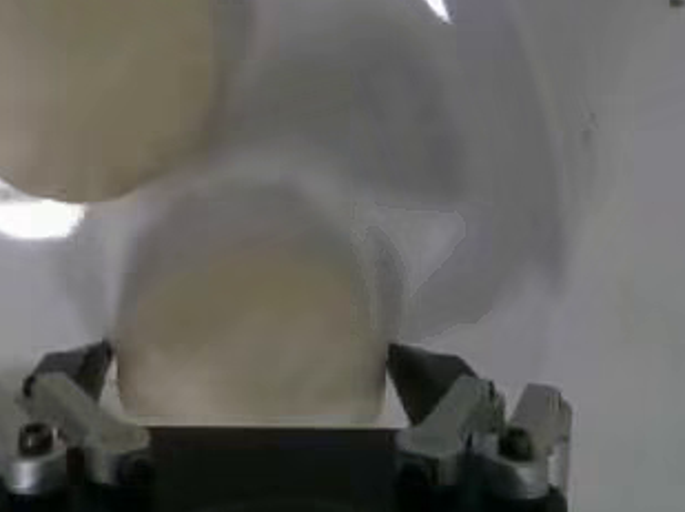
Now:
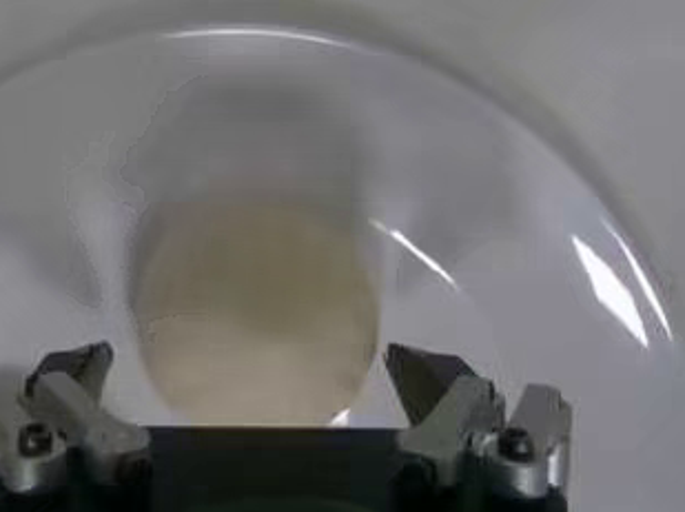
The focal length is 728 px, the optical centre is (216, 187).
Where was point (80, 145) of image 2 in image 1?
out of view
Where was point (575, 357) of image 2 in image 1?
[449, 186]
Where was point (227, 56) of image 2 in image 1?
out of view
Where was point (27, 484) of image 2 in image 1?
on the gripper
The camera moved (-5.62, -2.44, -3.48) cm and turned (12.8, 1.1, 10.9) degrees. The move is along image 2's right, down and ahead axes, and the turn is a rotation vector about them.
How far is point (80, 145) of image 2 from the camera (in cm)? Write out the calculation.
Same point in image 1: out of view, so can't triangulate
Depth by eye ≈ 24.1 cm
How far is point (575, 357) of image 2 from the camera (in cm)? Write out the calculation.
Same point in image 1: (449, 186)
Lens distortion: small
Without the rotation = (449, 186) rotated by (-12.8, -1.1, -10.9) degrees = (449, 306)
Disparity in x = 449 − 575 = -126 px
Pixels from centre = 449 − 216 = 233 px
Depth = (focal length × move right − pixels from centre × move ahead) ÷ disparity = (728 × (-5.62) − 233 × (-3.48)) ÷ (-126) = (-4091.36 − (-810.84)) ÷ (-126) = -3280.52 ÷ (-126) = 26.0 cm
